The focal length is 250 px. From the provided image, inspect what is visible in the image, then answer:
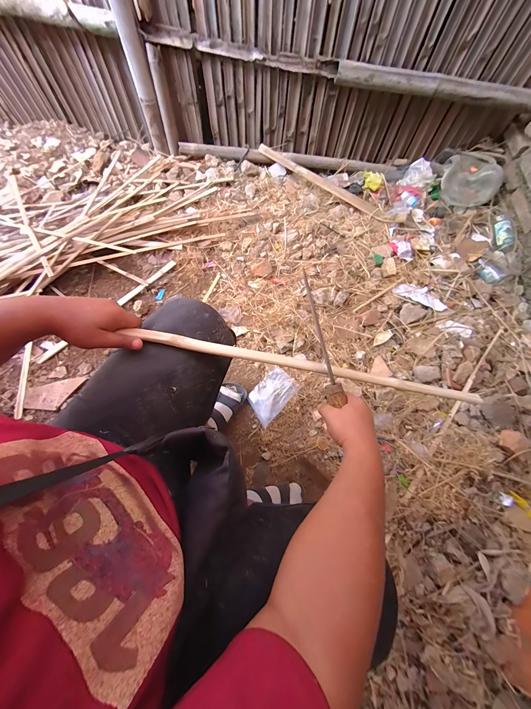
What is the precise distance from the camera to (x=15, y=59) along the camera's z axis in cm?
100.0

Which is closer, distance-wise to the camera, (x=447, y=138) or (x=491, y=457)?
(x=491, y=457)

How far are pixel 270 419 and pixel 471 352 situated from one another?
2.257ft

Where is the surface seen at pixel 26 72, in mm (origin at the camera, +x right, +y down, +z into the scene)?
(-985, -1163, 1039)

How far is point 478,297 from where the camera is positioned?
947 mm

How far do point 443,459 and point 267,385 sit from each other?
0.529 m

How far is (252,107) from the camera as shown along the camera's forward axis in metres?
1.031

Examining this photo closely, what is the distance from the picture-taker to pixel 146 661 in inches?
7.32

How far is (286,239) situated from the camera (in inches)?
40.83

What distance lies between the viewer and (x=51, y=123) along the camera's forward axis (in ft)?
3.748

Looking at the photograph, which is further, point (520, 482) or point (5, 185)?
point (5, 185)

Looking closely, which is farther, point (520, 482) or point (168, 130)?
point (168, 130)

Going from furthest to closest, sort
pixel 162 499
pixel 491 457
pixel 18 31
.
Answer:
pixel 18 31 > pixel 491 457 > pixel 162 499

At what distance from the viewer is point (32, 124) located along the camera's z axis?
1160mm

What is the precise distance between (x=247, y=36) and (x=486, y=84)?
88.8 centimetres

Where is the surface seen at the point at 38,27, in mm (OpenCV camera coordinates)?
(-812, -1170, 903)

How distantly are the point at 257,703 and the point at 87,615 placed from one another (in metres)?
0.140

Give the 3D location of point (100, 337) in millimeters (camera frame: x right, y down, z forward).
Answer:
(-247, -25, 378)

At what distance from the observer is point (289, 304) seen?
35.79 inches

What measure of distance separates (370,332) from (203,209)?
0.861 m

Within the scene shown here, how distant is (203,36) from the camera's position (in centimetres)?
87.0

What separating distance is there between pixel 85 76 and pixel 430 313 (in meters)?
1.637

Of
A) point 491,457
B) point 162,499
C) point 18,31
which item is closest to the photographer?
point 162,499
